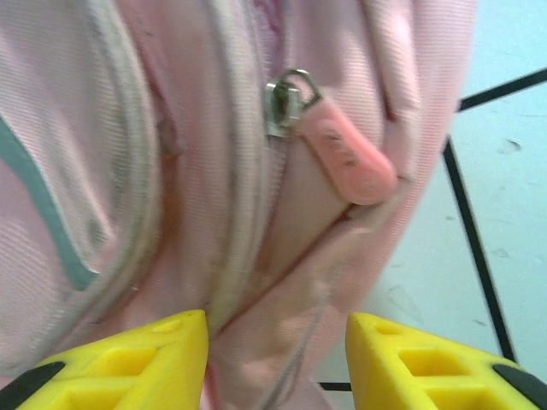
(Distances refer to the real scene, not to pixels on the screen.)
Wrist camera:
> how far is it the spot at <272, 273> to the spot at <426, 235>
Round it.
About 6 centimeters, straight-line.
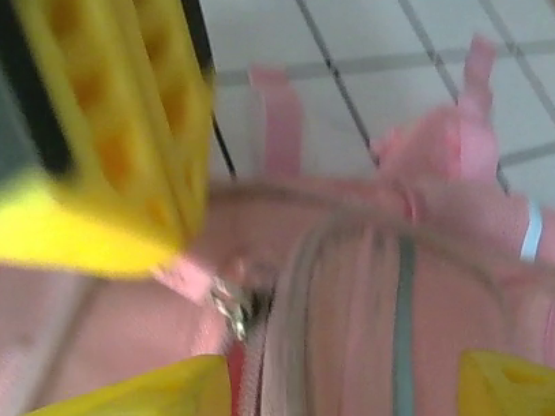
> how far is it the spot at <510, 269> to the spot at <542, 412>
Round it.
About 22 centimeters, straight-line.
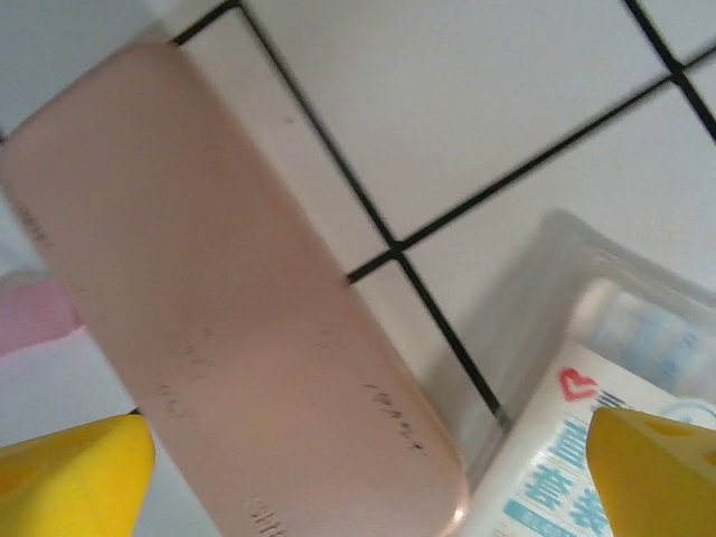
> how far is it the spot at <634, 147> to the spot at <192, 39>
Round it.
About 15 centimeters, straight-line.
